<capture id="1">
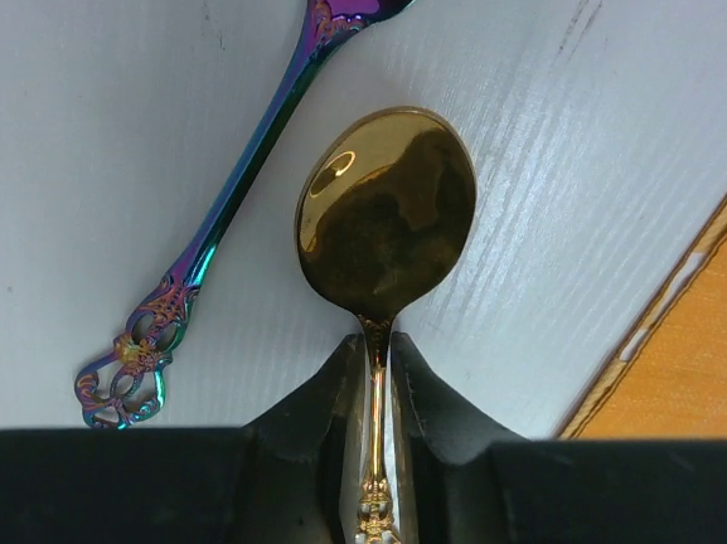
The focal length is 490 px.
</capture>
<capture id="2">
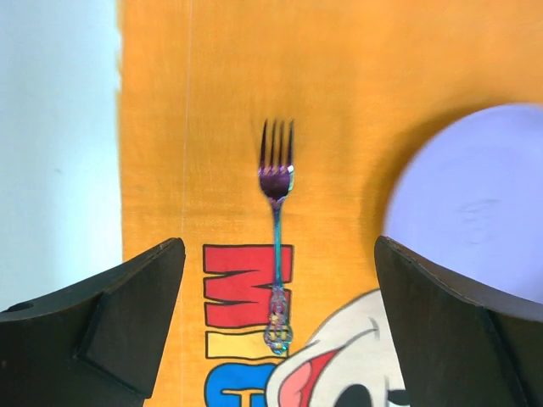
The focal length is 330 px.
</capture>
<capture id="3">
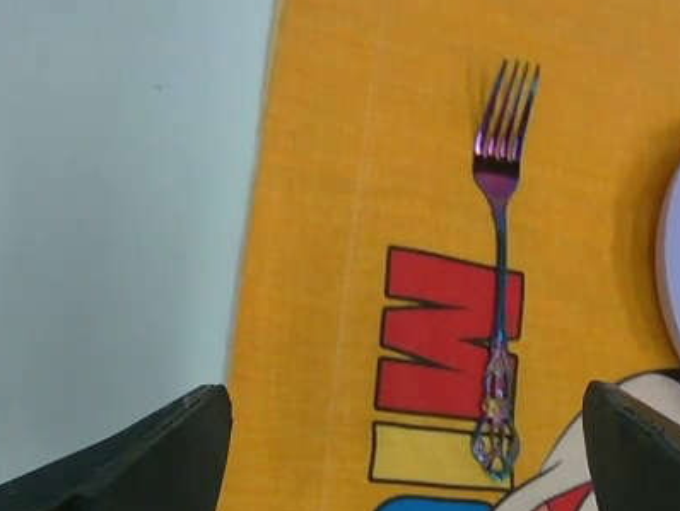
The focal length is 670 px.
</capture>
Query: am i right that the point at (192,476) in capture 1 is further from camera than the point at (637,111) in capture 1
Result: No
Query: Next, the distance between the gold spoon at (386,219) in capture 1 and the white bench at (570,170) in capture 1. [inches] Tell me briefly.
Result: Estimated: 1.9 inches.
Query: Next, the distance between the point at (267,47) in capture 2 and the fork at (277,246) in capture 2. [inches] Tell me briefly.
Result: roughly 6.1 inches
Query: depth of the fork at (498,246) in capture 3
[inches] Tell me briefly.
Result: 12.9 inches.
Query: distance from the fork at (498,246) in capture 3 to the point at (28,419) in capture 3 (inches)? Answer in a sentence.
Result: I get 8.6 inches.
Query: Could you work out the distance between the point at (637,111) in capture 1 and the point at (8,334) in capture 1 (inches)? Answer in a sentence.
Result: It comes to 6.9 inches.
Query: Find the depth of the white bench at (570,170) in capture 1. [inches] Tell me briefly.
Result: Somewhere near 4.9 inches.
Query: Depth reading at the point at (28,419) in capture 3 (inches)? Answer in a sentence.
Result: That's 10.2 inches.
